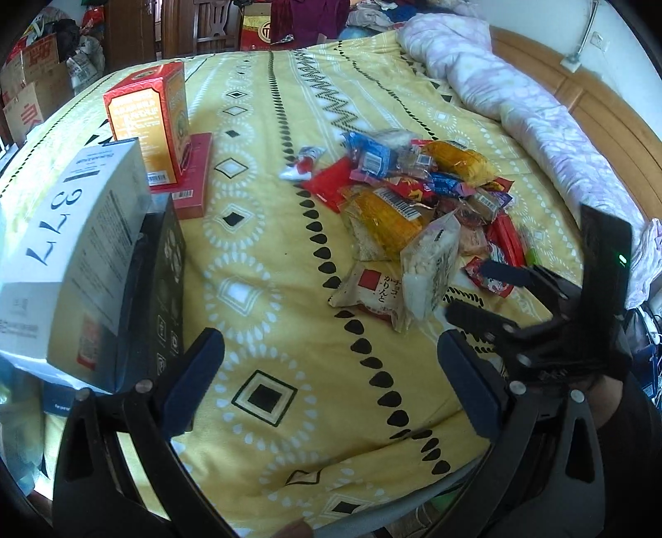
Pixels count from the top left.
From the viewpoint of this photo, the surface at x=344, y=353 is 20.1 cm away.
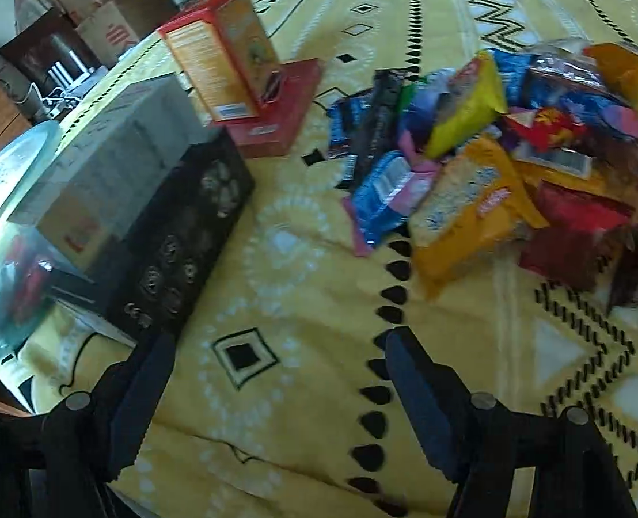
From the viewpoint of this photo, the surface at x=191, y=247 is 25.3 cm away.
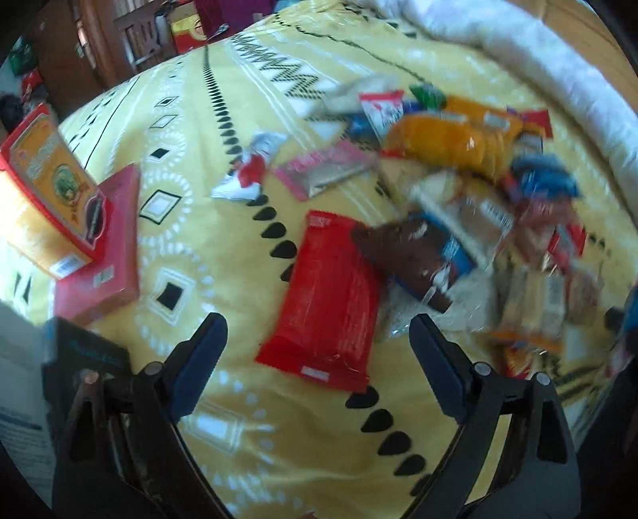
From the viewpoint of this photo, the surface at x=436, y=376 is 7.5 cm away.
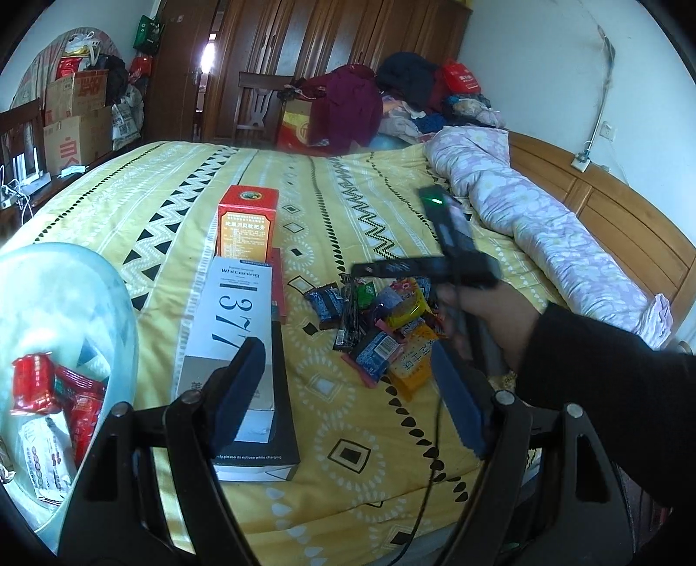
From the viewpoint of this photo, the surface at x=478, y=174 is 90.4 cm away.
